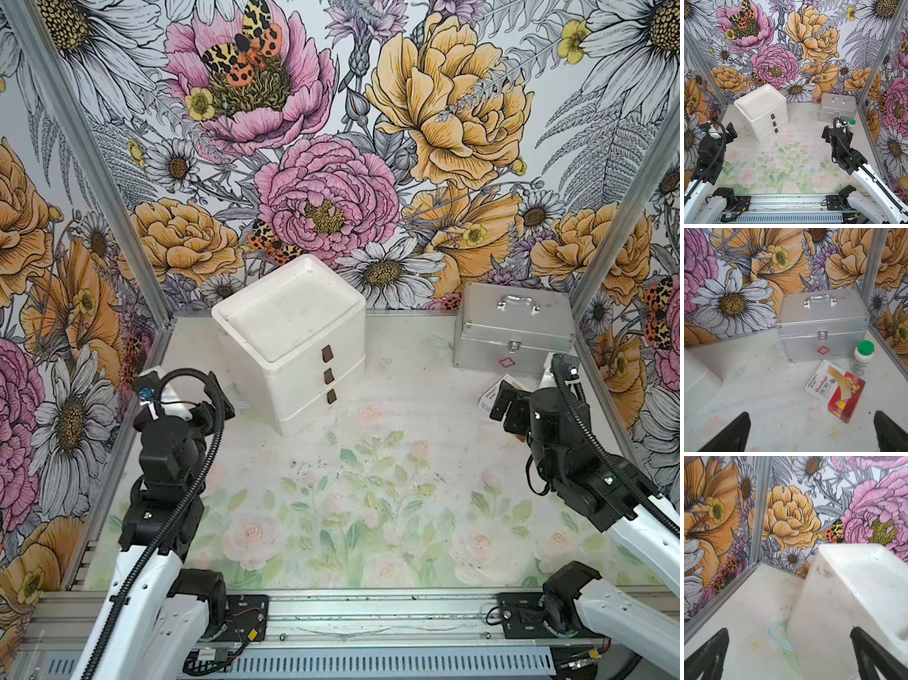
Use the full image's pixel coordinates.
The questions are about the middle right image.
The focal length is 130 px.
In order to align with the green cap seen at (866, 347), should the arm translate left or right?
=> right
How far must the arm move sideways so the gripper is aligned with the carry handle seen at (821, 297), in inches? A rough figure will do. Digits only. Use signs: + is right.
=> 1
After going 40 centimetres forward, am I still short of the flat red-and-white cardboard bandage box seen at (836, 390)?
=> no
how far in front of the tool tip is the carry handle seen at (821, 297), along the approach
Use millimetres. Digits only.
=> 350
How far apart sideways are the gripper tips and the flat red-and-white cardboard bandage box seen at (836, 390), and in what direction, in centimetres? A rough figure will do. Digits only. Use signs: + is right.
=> 6
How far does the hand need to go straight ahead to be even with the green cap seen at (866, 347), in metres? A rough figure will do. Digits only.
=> 0.23
